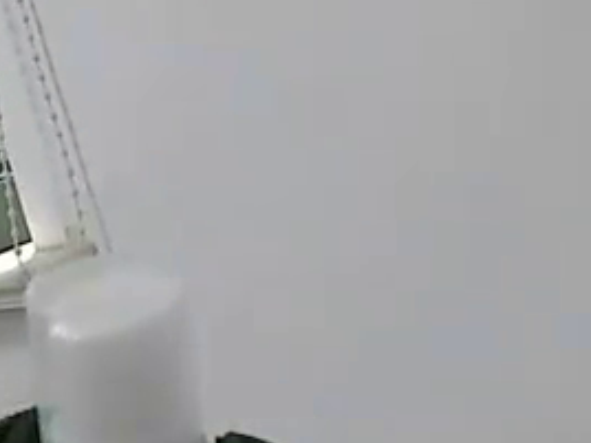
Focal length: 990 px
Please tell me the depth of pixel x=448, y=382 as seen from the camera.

Close to 53.7 centimeters.

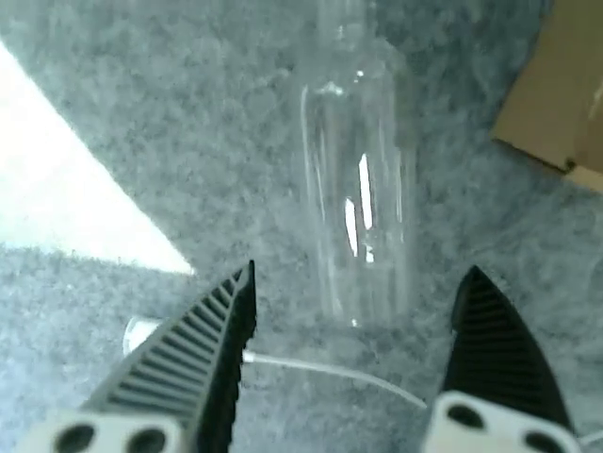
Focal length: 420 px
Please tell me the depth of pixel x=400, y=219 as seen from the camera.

Close to 17.7 centimeters.

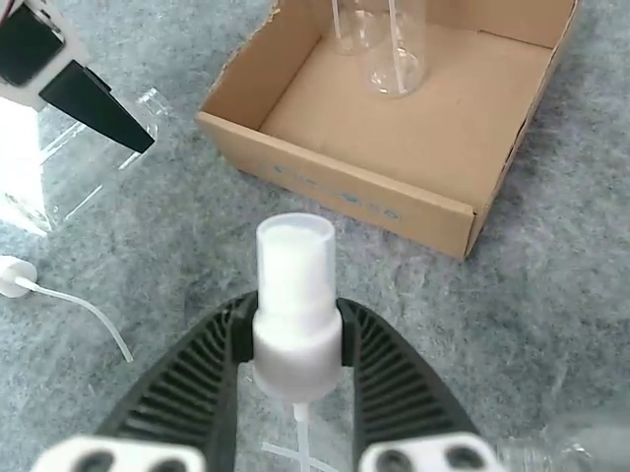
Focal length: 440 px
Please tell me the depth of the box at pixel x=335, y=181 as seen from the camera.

Close to 21.8 centimeters.

